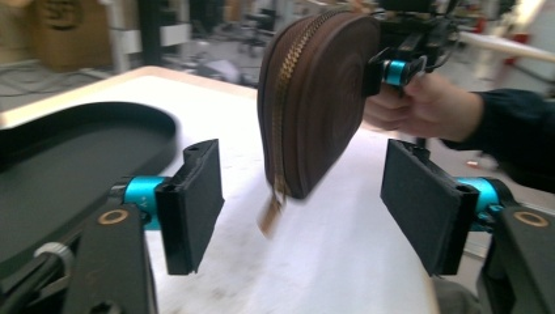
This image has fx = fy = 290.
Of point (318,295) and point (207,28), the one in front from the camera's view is point (318,295).
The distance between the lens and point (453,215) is 71 mm.
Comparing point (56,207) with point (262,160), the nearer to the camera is point (56,207).
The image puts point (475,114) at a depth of 304 mm.
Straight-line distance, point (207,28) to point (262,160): 3706 mm.
